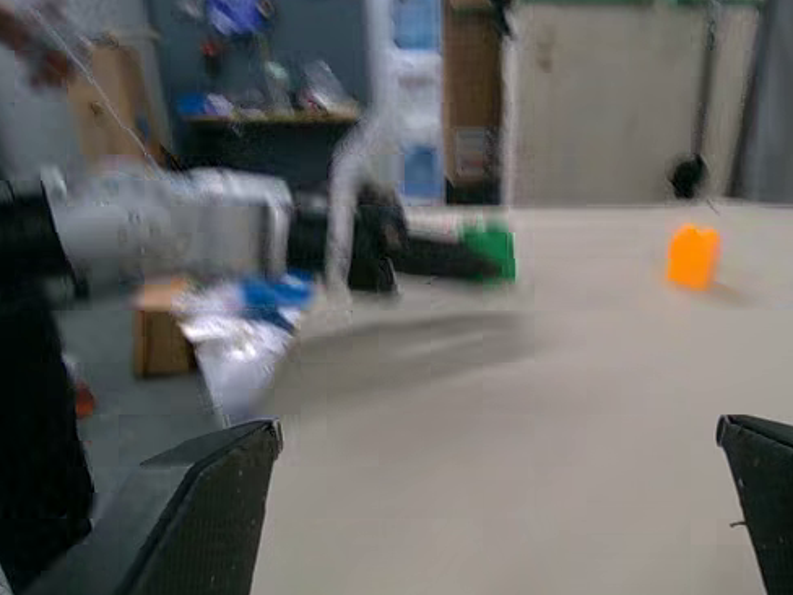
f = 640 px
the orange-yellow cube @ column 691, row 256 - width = 42 mm
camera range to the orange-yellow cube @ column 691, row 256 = 527 mm
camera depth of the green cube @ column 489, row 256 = 437 mm
